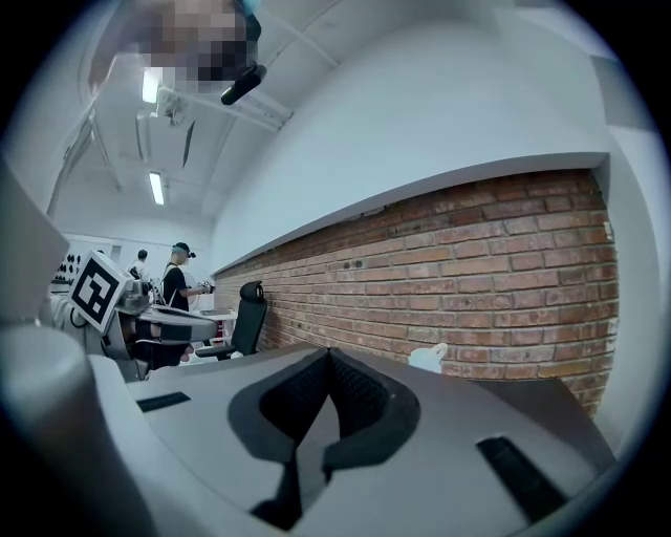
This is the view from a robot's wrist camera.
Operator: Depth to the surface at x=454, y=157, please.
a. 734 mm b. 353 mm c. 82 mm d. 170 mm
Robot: b. 353 mm
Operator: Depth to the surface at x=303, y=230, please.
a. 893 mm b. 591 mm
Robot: a. 893 mm
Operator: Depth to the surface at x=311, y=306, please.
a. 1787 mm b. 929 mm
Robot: b. 929 mm
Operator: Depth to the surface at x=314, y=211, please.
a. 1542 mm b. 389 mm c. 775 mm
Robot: c. 775 mm
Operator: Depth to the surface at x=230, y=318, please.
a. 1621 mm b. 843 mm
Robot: a. 1621 mm
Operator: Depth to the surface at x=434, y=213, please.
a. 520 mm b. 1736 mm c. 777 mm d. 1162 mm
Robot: a. 520 mm
